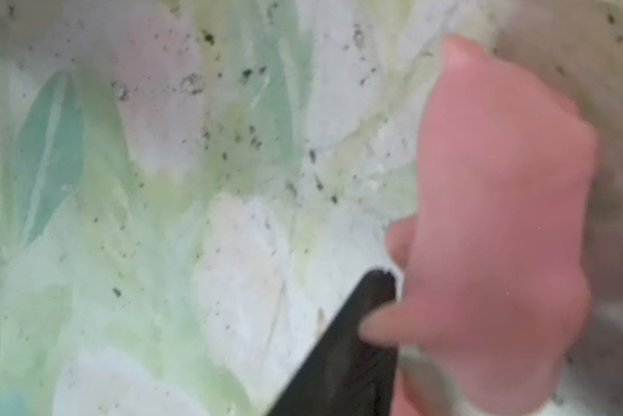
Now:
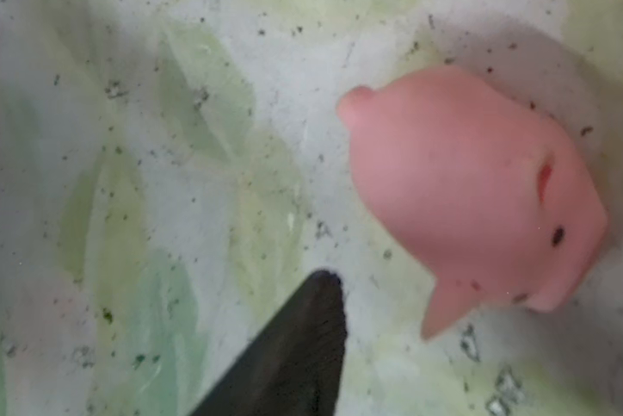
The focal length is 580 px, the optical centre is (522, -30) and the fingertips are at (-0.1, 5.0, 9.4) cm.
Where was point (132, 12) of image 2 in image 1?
out of view
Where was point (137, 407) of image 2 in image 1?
[251, 123]
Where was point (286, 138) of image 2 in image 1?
out of view
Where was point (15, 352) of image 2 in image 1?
[127, 96]
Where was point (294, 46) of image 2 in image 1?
out of view
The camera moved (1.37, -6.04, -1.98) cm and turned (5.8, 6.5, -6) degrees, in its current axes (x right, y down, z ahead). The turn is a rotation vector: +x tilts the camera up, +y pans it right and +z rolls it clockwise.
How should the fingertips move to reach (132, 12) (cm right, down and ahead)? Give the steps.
Match in image 1: out of view, so can't triangulate
Depth ≈ 14.5 cm
Right of the camera = (x − centre x) × depth ÷ focal length = (132 − 522) × 14.5 ÷ 580 = -9.8 cm
Down from the camera = (y − centre y) × depth ÷ focal length = (12 − (-30)) × 14.5 ÷ 580 = 1.1 cm
From the fingertips = (right, down, depth) − fingertips = (-9.8, 1.1, 14.5) − (-0.1, 5.0, 9.4) = (-9.7, -3.9, 5.1) cm
Between the fingers? no
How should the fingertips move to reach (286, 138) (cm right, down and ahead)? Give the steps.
Match in image 1: out of view, so can't triangulate
Depth ≈ 13.1 cm
Right of the camera ≈ -5.3 cm
Down from the camera ≈ 3.5 cm
From the fingertips = (right, down, depth) − fingertips = (-5.3, 3.5, 13.1) − (-0.1, 5.0, 9.4) = (-5.2, -1.5, 3.7) cm
Between the fingers? no
